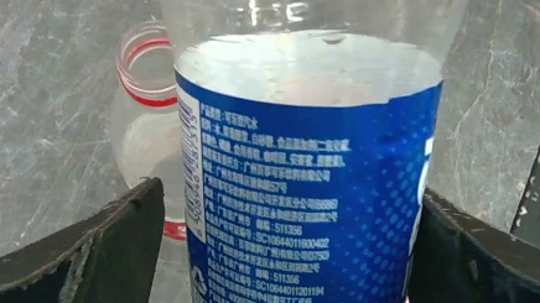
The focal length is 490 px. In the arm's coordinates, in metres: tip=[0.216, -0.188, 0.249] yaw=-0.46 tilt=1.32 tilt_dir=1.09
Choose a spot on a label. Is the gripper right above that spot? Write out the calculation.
Label: at (304, 194)
Going straight down, the gripper lands at: (278, 192)
Gap right in the image ~ 0.003 m
Gap up in the image ~ -0.019 m
Image right, in the arm's axes = (cos(yaw), sin(yaw)) = (cos(-0.46), sin(-0.46)) = (0.896, -0.444)
Image up, in the arm's axes = (-sin(yaw), cos(yaw)) = (0.444, 0.896)
Move = gap right * image right + gap up * image up = 0.003 * (0.896, -0.444) + (-0.019) * (0.444, 0.896) = (-0.006, -0.018) m
Goal = tip + move = (0.216, -0.188) + (-0.006, -0.018) = (0.210, -0.206) m
Length of the move = sqrt((-0.006)**2 + (-0.018)**2) = 0.019 m
Lined up (within 0.02 m)? 0.019 < 0.02, so yes
